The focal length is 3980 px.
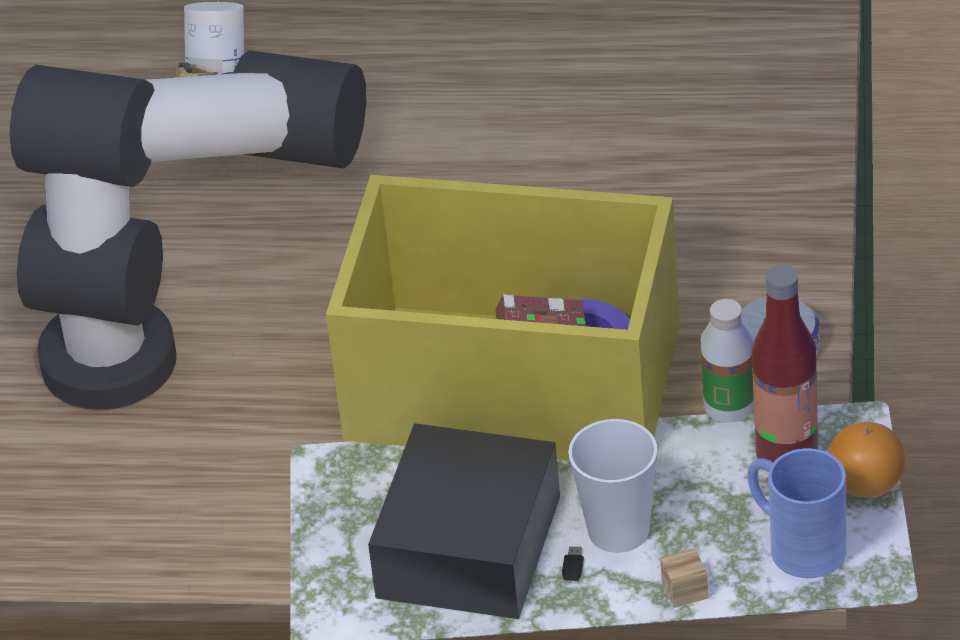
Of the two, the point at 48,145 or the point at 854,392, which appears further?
the point at 854,392

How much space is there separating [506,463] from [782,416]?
26.4 cm

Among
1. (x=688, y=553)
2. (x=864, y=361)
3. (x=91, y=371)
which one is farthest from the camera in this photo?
(x=864, y=361)

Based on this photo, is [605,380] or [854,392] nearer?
[605,380]

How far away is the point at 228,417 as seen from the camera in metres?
3.913

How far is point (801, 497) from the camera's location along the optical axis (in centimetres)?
372.2

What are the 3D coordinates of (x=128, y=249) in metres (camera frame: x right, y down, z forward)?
(-0.338, -0.068, 3.828)

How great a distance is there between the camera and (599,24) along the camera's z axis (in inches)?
169.67

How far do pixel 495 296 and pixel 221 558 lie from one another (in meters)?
0.408

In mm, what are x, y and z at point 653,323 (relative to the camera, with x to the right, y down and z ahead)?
(165, 3, 3784)

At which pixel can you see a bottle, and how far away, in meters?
[784, 372], 3.706 meters

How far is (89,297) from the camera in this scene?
3.843 meters

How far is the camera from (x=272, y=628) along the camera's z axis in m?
4.646

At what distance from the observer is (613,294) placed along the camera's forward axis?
393.1cm

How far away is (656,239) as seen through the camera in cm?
380.0

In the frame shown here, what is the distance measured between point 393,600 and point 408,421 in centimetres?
20.5

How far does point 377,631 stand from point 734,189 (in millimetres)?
689

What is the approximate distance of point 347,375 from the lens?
3.811 m
